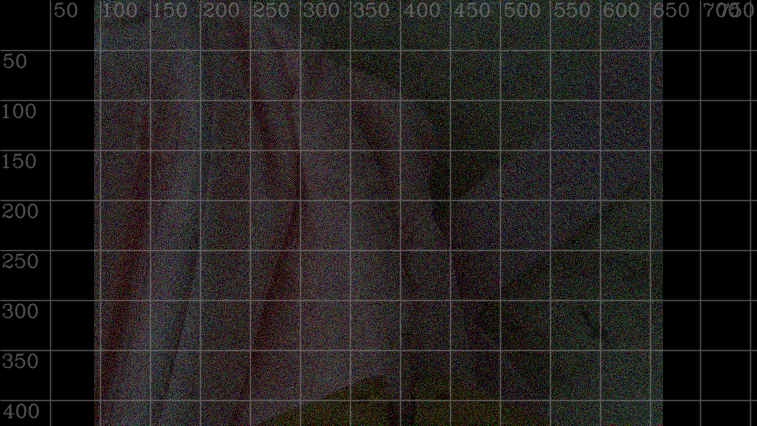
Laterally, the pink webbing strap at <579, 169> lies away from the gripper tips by 4.2 centimeters to the right.
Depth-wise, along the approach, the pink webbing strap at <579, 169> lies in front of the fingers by 3.3 centimeters.
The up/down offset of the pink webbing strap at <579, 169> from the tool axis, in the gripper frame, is 4.1 centimeters up.
